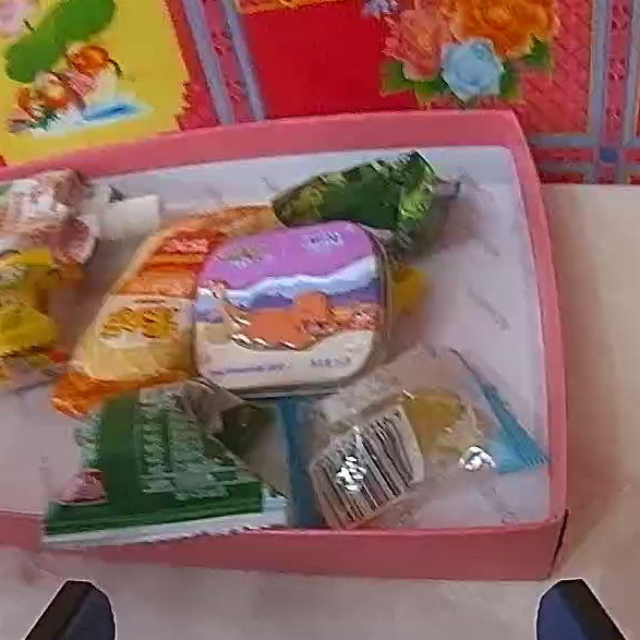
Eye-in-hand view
To fit around the barcode, the fingers should spread three centimetres.
Measured from the camera, the closer of the barcode and the shallow pink box is the barcode.
